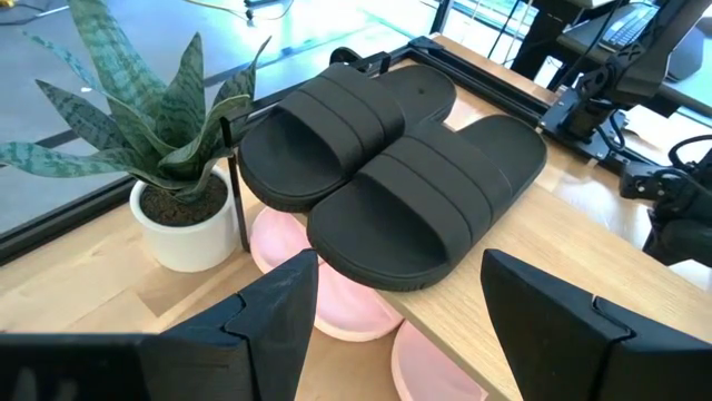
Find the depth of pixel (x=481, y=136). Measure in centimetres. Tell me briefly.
31.9 cm.
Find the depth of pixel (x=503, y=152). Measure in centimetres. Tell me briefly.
30.7 cm.
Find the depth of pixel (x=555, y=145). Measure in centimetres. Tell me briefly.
67.6 cm.
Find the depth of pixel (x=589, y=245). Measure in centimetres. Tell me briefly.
30.9 cm.
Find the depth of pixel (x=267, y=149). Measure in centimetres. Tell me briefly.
27.6 cm.
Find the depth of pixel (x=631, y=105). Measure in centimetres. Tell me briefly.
57.9 cm.
